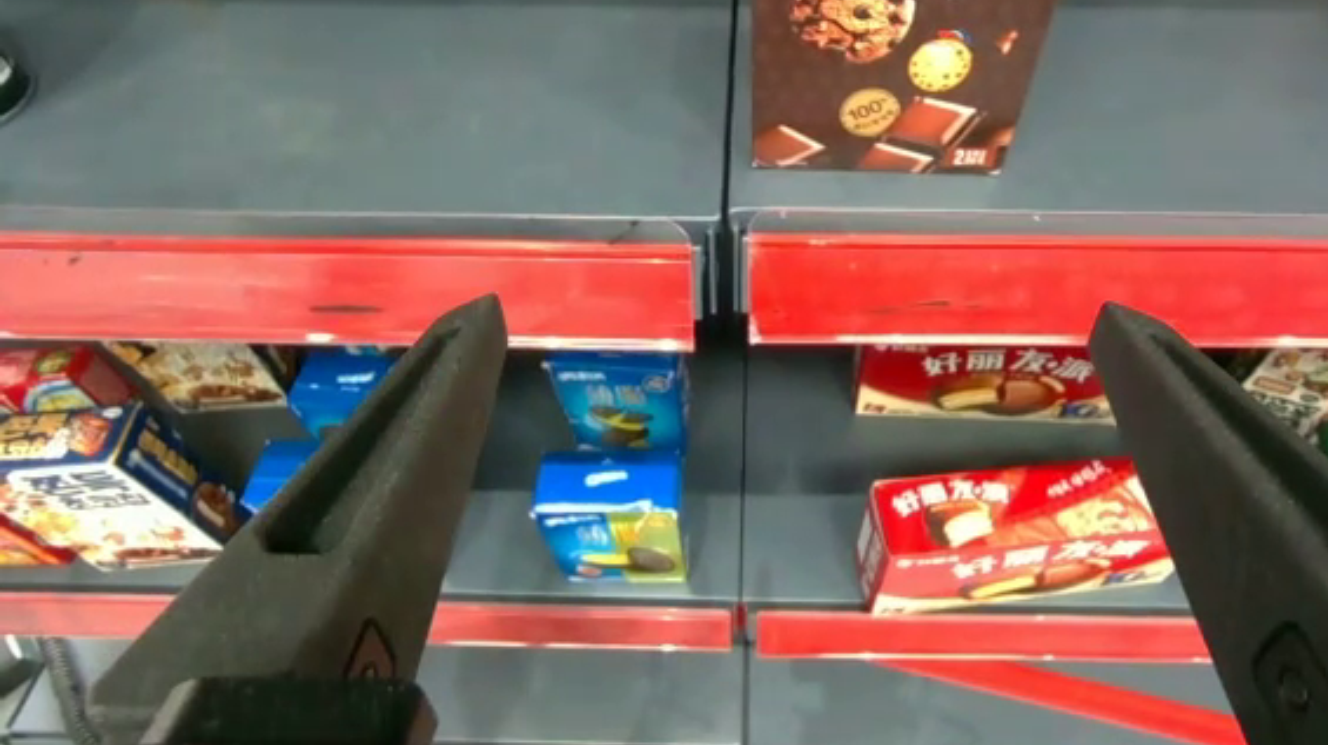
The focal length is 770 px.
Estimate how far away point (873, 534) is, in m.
0.532
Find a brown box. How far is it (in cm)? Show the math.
Pixel: (901, 8)
Opposite edges: (753, 49), (1040, 49)
Size in the image = 1040 - 753 = 287 px
Physical size: about 9.0 cm
Distance = focal length * physical size / size in the image = 770 * 9.0 / 287 = 24.1 cm
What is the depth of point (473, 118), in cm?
30.7
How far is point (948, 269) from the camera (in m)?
0.272
